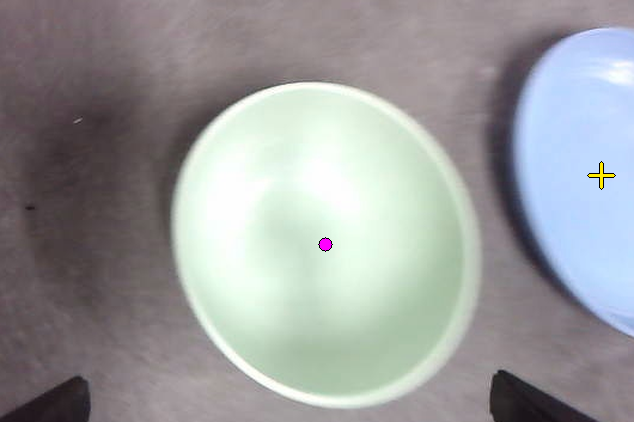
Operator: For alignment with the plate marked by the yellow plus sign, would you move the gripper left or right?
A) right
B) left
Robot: A
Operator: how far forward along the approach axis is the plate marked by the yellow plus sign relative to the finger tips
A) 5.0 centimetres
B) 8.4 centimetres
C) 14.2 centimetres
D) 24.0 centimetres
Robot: D
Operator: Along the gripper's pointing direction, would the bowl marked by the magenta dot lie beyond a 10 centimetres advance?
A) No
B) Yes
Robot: B
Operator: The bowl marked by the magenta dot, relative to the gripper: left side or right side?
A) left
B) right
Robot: B
